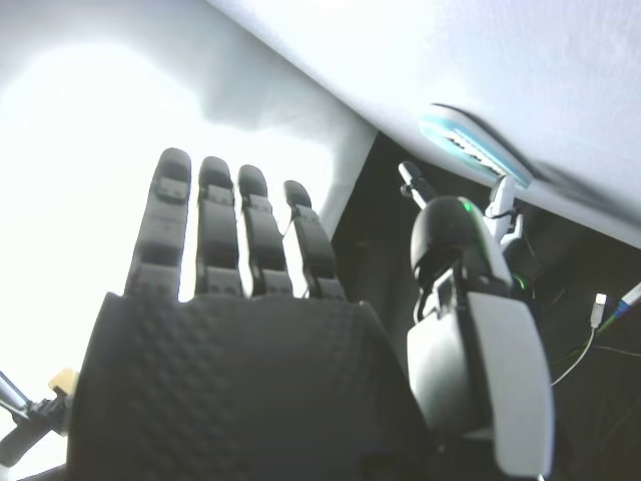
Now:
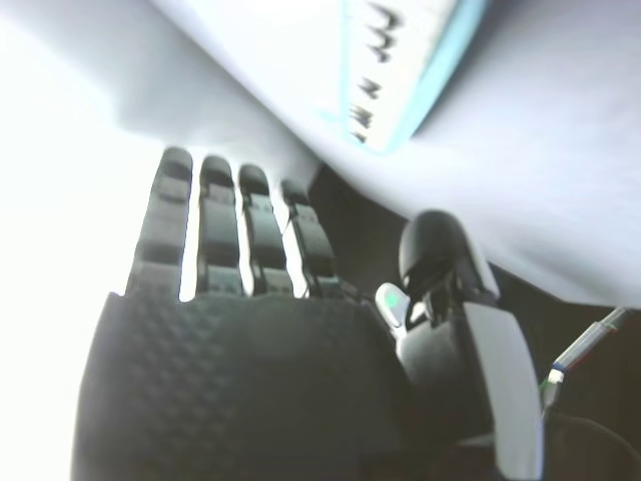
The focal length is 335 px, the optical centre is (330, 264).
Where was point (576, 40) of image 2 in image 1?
out of view
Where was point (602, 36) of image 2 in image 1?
out of view
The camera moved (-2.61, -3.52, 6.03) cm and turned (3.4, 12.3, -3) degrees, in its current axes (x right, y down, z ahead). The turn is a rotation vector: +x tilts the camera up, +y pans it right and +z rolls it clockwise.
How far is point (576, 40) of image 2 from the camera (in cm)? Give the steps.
Same point in image 1: out of view, so can't triangulate
Depth ~ 11.3 cm
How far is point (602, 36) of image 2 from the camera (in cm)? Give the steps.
Same point in image 1: out of view, so can't triangulate
Depth ~ 10.6 cm
